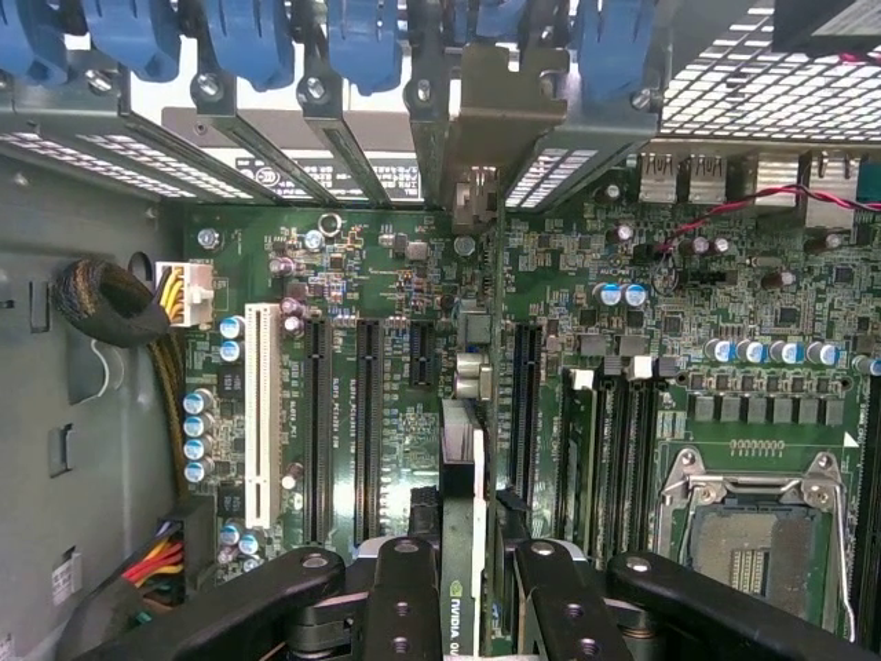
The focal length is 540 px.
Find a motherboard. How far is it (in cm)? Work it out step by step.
Position in the image: (668, 400)
Endpoints: (187, 421), (872, 421)
Apparent size = 872 - 187 = 685 px
True size ~ 27.3 cm
Distance = focal length * true size / apparent size = 540 * 27.3 / 685 = 21.5 cm
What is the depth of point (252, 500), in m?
0.21
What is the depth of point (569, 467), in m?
0.22
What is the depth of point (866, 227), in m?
0.21
